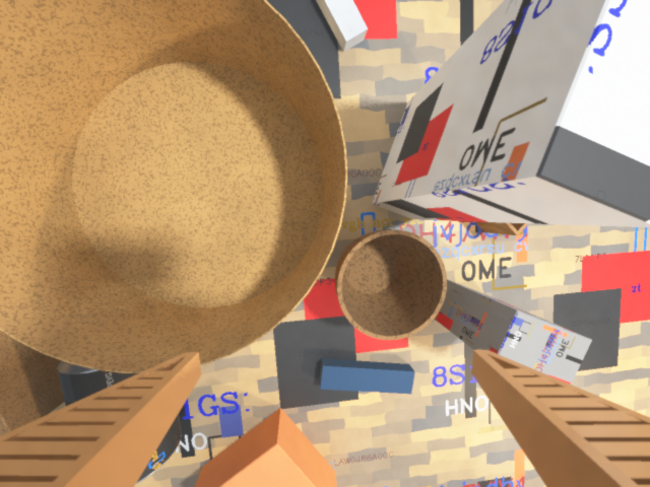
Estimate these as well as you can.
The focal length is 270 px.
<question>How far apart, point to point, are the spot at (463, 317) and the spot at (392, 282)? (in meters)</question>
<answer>0.077 m</answer>
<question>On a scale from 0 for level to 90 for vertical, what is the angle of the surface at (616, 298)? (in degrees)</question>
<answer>0 deg</answer>
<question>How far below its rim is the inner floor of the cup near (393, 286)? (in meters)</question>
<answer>0.069 m</answer>
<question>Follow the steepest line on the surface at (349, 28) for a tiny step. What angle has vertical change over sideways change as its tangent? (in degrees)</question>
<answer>0 deg</answer>
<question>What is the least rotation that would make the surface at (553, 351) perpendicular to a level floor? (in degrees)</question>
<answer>90 deg</answer>
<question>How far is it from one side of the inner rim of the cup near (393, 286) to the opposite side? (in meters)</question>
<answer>0.084 m</answer>
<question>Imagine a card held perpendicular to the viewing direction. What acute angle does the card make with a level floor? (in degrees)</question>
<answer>8 deg</answer>
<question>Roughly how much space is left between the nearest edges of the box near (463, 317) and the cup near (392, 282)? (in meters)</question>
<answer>0.025 m</answer>
